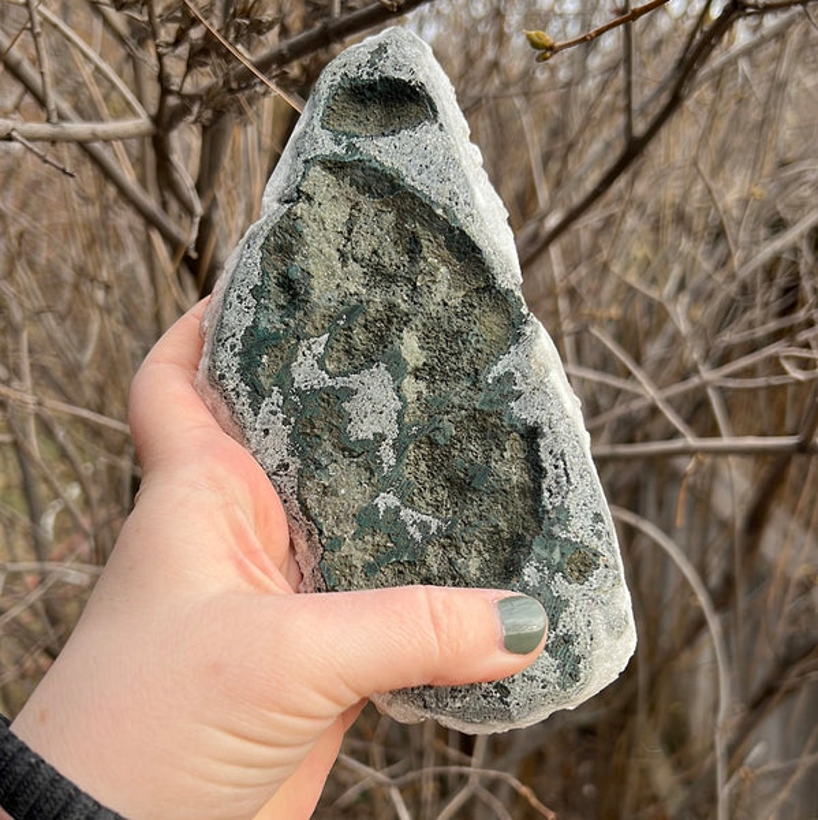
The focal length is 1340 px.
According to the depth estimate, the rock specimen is 31.4cm from the camera.
